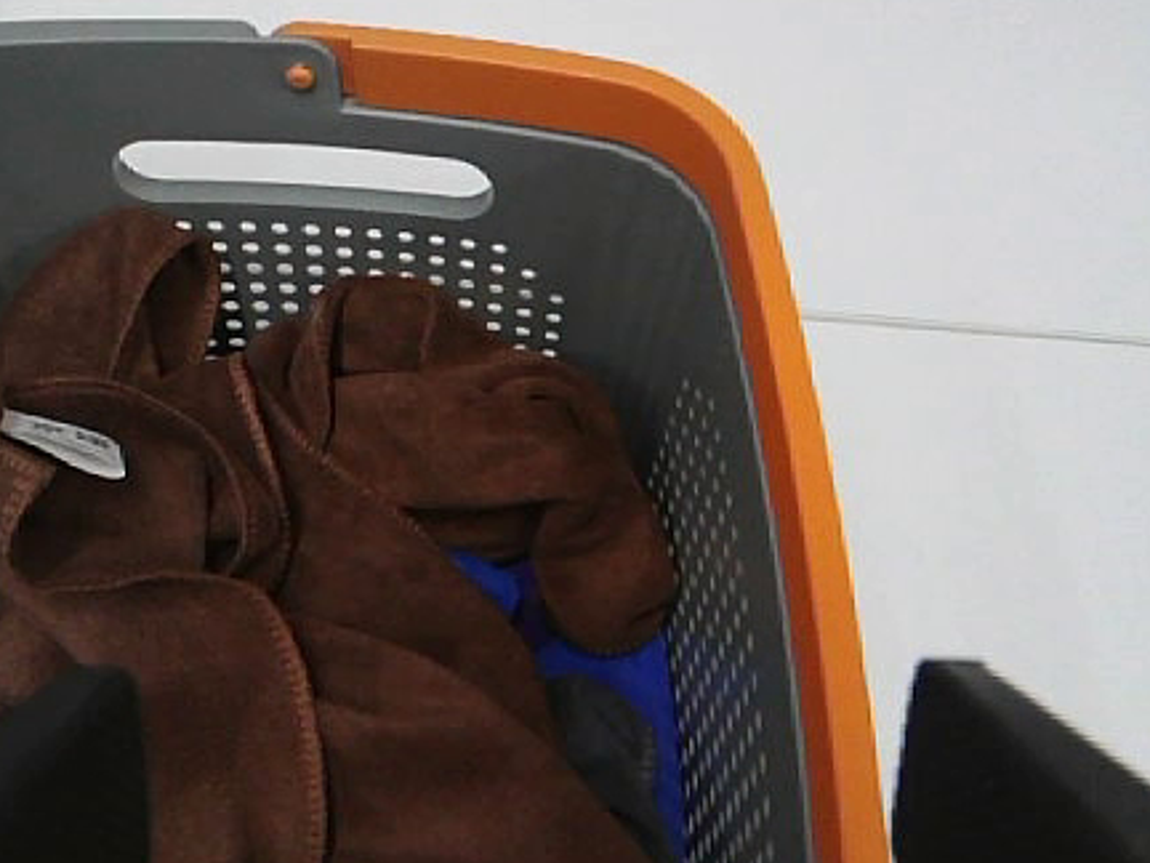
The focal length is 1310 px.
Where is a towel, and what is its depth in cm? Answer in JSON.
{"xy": [339, 712], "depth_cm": 35.5}
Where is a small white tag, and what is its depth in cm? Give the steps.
Pixel: (65, 443)
Opposite edges: (0, 416), (126, 466)
Span in pixels = √((126 − 0)² + (466 − 416)²) = 136 px
True span ≈ 3.6 cm
Distance = focal length × true span ÷ span in pixels = 1310 × 3.6 ÷ 136 = 34.7 cm
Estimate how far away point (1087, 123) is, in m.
0.651
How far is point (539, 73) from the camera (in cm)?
37.4
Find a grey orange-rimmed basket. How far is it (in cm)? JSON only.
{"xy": [781, 499], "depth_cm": 31.1}
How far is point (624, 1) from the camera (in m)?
0.679
